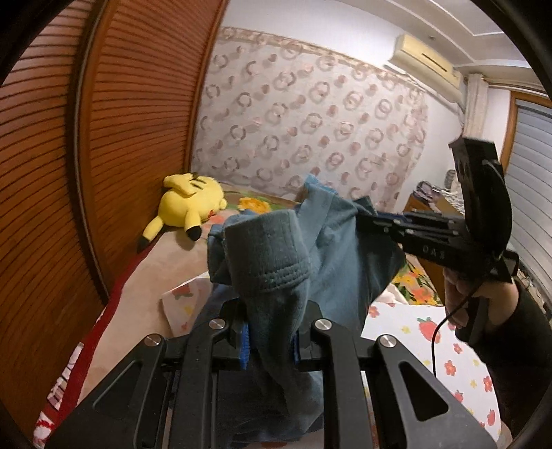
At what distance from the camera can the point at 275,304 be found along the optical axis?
0.267ft

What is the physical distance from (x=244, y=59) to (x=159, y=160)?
1440 millimetres

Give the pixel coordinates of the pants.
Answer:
(331, 263)

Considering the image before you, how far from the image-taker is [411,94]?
141.2cm

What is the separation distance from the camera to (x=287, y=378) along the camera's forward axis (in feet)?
0.273

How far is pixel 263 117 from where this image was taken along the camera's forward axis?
1.704 m

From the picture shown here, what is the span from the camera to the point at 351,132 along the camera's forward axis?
1704mm

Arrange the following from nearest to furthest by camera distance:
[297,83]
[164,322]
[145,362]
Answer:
1. [145,362]
2. [164,322]
3. [297,83]

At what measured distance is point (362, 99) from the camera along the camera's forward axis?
1.538 meters

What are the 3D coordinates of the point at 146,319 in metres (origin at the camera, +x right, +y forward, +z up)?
(-0.310, 0.437, -0.216)

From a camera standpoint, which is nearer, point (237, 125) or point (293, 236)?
point (293, 236)

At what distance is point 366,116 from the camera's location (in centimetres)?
161.3

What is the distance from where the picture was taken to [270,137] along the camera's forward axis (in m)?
1.790

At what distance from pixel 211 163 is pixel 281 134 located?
0.723 metres

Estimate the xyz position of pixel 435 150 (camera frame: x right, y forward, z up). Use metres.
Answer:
(1.736, 1.636, 0.869)

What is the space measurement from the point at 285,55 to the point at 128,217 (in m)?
1.796

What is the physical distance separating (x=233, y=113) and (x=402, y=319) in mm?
1939
